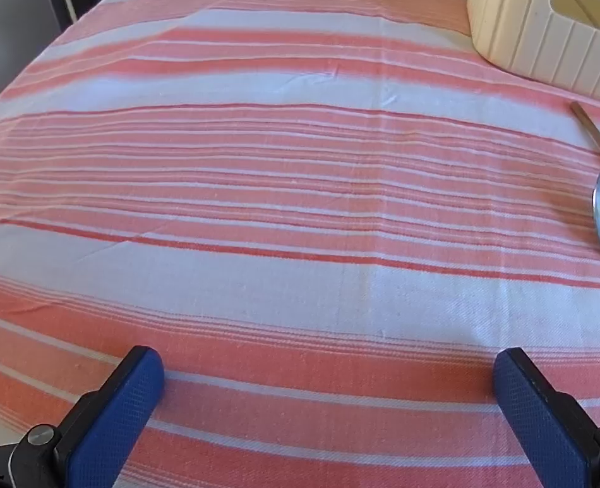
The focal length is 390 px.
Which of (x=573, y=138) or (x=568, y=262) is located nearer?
(x=568, y=262)

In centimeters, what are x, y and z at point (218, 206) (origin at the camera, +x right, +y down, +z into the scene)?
(-3.1, -1.4, 14.5)

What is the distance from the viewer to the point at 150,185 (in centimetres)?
15.3

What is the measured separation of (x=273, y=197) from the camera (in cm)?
14.6

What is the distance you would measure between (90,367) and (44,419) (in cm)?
2.7

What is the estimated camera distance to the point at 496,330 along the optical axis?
4.37 inches

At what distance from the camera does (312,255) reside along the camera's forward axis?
0.131m

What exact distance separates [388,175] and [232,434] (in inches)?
4.28

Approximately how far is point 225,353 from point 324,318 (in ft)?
0.106

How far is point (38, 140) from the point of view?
0.592 ft

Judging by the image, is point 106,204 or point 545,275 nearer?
point 545,275

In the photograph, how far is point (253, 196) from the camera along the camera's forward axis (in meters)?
0.146

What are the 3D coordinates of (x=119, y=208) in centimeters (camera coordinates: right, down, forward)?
(-7.4, -1.4, 14.7)

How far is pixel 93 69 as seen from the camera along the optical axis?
0.709 feet

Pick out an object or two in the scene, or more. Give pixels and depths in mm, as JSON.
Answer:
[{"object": "cream ribbed utensil holder", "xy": [582, 6], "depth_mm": 141}]

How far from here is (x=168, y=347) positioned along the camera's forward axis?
0.115m

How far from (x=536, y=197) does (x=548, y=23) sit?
0.113 metres
